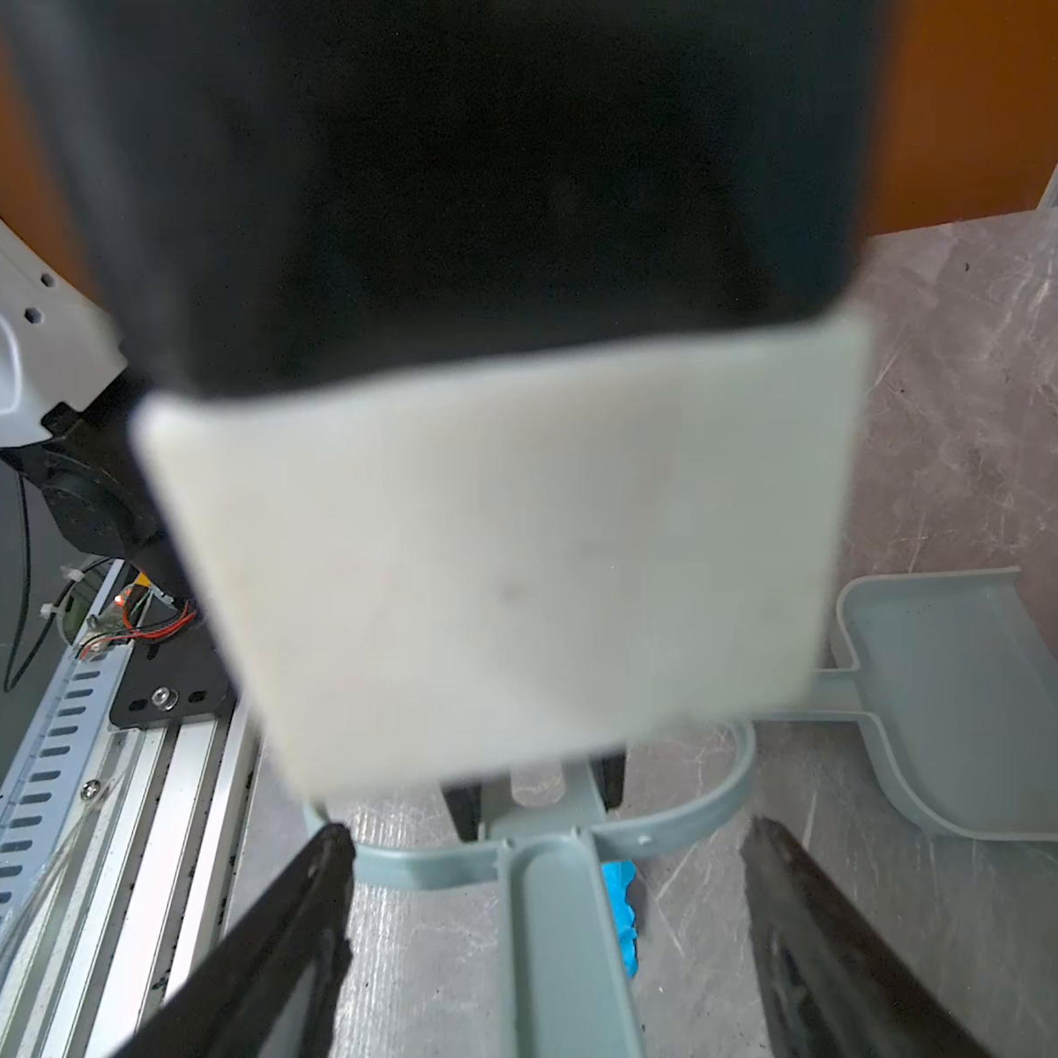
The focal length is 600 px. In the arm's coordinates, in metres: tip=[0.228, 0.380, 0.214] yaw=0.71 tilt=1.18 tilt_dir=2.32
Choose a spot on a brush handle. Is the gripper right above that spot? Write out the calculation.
Brush handle: at (566, 954)
Going straight down, the gripper lands at: (550, 873)
Gap right in the picture ≈ 0.003 m
Gap up in the picture ≈ -0.012 m
Picture right, in the arm's axes = (cos(yaw), sin(yaw)) = (cos(0.71), sin(0.71)) = (0.758, 0.652)
Picture up, in the arm's axes = (-sin(yaw), cos(yaw)) = (-0.652, 0.758)
Move = gap right * picture right + gap up * picture up = 0.003 * (0.758, 0.652) + (-0.012) * (-0.652, 0.758) = (0.010, -0.007) m
Goal = tip + move = (0.228, 0.380) + (0.010, -0.007) = (0.238, 0.373) m
Distance to move = sqrt(0.010^2 + (-0.007)^2) = 0.012 m
Lined up (within 0.02 m)? 0.012 < 0.02, so yes
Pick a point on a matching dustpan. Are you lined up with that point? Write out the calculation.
Matching dustpan: at (987, 722)
Going straight down, the gripper lands at: (550, 873)
Gap right in the picture ≈ 0.198 m
Gap up in the picture ≈ 0.088 m
Picture right, in the arm's axes = (cos(yaw), sin(yaw)) = (cos(0.71), sin(0.71)) = (0.758, 0.652)
Picture up, in the arm's axes = (-sin(yaw), cos(yaw)) = (-0.652, 0.758)
Move = gap right * picture right + gap up * picture up = 0.198 * (0.758, 0.652) + 0.088 * (-0.652, 0.758) = (0.093, 0.196) m
Goal = tip + move = (0.228, 0.380) + (0.093, 0.196) = (0.321, 0.576) m
Distance to move = sqrt(0.093^2 + 0.196^2) = 0.217 m
Lined up (within 0.02 m)? 0.217 >= 0.02, so no
